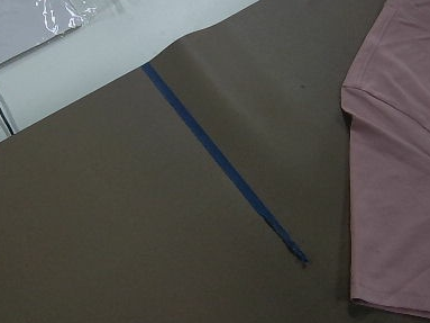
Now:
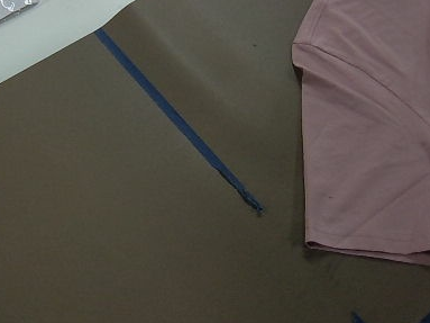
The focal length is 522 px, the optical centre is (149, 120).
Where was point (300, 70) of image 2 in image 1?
[348, 115]
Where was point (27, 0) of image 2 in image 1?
[71, 23]
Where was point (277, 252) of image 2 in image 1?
[322, 306]
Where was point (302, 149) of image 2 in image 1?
[349, 199]
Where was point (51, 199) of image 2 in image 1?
[96, 239]
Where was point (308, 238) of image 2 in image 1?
[353, 294]
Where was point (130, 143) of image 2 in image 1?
[176, 184]
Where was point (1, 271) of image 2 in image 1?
[46, 311]
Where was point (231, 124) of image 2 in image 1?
[278, 169]
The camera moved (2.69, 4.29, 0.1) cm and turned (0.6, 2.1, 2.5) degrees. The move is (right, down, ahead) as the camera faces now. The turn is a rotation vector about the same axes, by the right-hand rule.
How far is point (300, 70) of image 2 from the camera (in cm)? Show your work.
Same point in image 1: (348, 115)
Lens distortion: small
Corrected for the turn = (348, 115) rotated by (-0.6, -2.1, -2.5) degrees = (326, 112)
Shift in y = 112 - 70 = 42 px
Pixels from centre = 112 - 120 = -8 px
Depth = (focal length · move down - pixels from centre · move ahead) / shift = (522 · 4.29 - (-8) · 0.1) / 42 = (2239.38 - (-0.8)) / 42 = 2240.18 / 42 = 53.3 cm
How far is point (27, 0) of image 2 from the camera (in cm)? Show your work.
Same point in image 1: (71, 23)
Lens distortion: small
Corrected for the turn = (71, 23) rotated by (-0.6, -2.1, -2.5) degrees = (47, 32)
Shift in y = 32 - 0 = 32 px
Pixels from centre = 32 - 120 = -88 px
Depth = (focal length · move down - pixels from centre · move ahead) / shift = (522 · 4.29 - (-88) · 0.1) / 32 = (2239.38 - (-8.8)) / 32 = 2248.18 / 32 = 70.3 cm
